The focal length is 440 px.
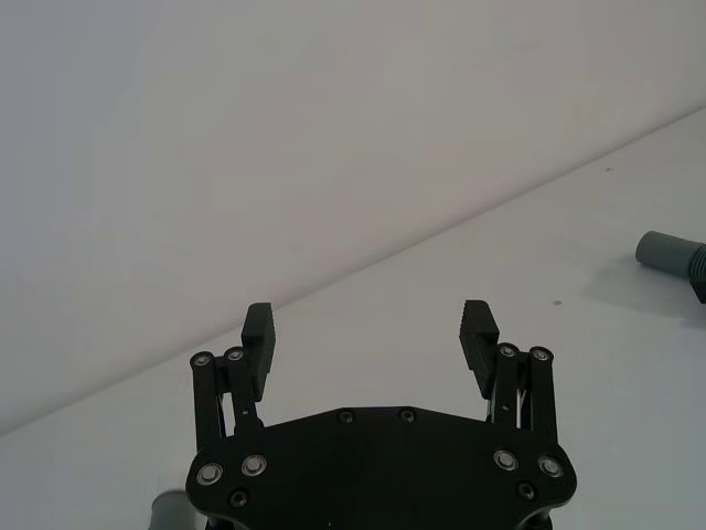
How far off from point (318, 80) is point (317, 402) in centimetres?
25.6

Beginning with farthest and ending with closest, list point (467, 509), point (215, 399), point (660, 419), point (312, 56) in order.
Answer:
point (312, 56) → point (660, 419) → point (215, 399) → point (467, 509)

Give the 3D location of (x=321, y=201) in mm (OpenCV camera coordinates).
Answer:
(-28, -61, 407)

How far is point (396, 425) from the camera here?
0.11 meters

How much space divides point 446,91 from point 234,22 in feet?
0.67

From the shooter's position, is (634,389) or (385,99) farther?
(385,99)

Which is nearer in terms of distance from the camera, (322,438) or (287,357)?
(322,438)

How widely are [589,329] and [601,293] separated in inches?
1.72

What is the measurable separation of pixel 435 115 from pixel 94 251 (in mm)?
324

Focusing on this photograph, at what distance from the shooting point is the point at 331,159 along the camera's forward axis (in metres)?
0.39

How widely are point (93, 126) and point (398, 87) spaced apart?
0.816ft

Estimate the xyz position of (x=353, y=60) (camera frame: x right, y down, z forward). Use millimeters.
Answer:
(1, -172, 361)

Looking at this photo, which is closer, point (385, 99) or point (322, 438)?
point (322, 438)

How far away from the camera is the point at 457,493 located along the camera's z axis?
9.2cm

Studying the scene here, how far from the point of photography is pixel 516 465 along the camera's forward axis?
9.8 cm

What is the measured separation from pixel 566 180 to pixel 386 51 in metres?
0.28

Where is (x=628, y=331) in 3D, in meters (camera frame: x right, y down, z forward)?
(0.194, 0.046, 0.303)

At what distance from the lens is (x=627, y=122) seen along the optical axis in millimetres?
539

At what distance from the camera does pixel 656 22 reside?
0.49m

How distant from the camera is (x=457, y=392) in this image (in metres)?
0.29

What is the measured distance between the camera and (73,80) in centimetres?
28.7

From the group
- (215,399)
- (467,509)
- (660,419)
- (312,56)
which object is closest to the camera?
(467,509)

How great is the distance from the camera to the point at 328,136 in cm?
38.1
